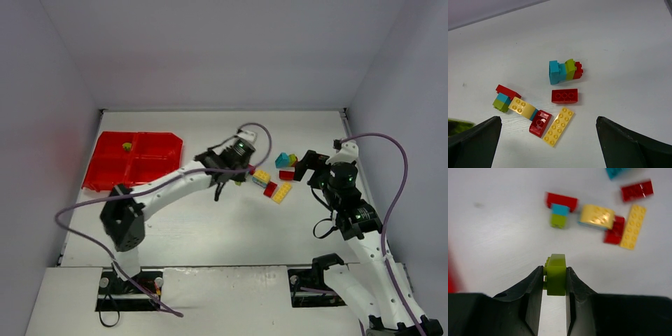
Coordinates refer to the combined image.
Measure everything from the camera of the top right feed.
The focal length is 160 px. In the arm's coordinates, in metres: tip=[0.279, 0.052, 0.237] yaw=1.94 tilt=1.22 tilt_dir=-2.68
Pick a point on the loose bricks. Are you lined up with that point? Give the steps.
Loose bricks: at (558, 126)
Going straight down, the gripper lands at: (576, 142)
Gap right in the image ~ -0.037 m
Gap up in the image ~ 0.035 m
Image right, in the arm's axes = (cos(yaw), sin(yaw)) = (cos(1.94), sin(1.94)) = (-0.361, 0.933)
Image up, in the arm's axes = (-sin(yaw), cos(yaw)) = (-0.933, -0.361)
Move = gap right * image right + gap up * image up = -0.037 * (-0.361, 0.933) + 0.035 * (-0.933, -0.361) = (-0.019, -0.047) m
New position = tip + move = (0.279, 0.052) + (-0.019, -0.047) = (0.260, 0.005) m
Distance to move = sqrt((-0.019)**2 + (-0.047)**2) = 0.051 m
Lined up (within 0.02 m)? 0.051 >= 0.02, so no
